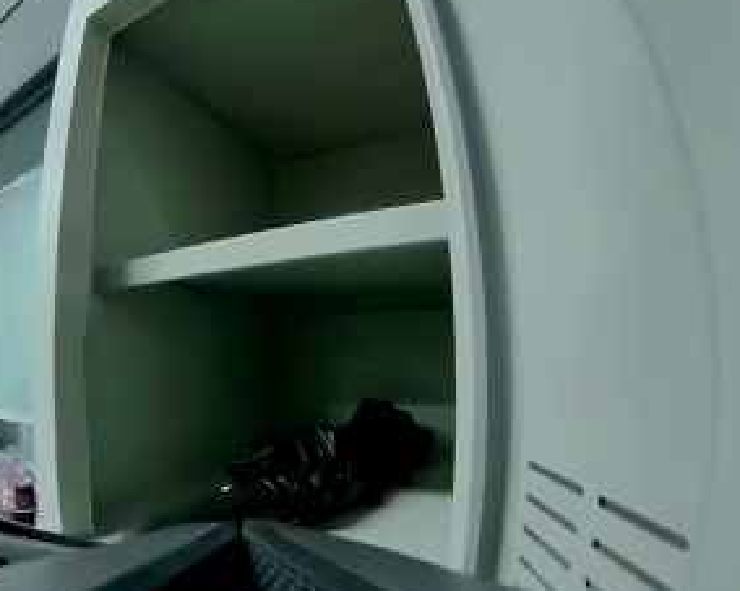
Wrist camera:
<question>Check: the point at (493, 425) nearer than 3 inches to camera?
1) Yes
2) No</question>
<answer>2</answer>
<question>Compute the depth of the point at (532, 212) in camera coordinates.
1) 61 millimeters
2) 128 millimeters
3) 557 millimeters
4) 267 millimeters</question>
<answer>2</answer>
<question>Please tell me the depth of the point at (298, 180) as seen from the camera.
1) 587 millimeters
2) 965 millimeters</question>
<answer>1</answer>
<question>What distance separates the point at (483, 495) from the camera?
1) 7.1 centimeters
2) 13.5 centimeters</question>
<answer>2</answer>
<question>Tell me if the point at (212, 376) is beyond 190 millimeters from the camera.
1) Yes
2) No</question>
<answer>1</answer>
